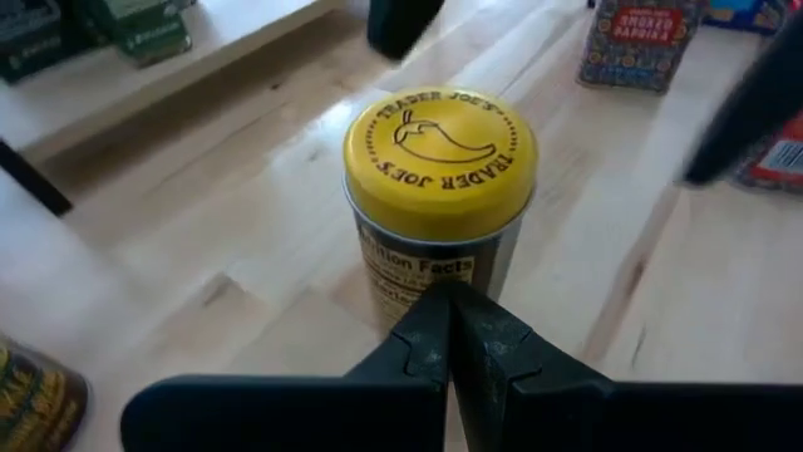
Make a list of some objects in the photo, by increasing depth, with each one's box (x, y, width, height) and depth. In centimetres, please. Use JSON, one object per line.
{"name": "smoked paprika tin", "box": [344, 88, 194, 233], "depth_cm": 9.0}
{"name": "black yellow can", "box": [0, 338, 89, 114], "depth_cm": 14.6}
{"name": "smoked paprika tin", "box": [731, 112, 72, 84], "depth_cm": 21.6}
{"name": "white shelf", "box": [0, 0, 340, 162], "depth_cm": 23.8}
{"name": "smoked paprika tin", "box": [577, 0, 131, 93], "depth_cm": 27.6}

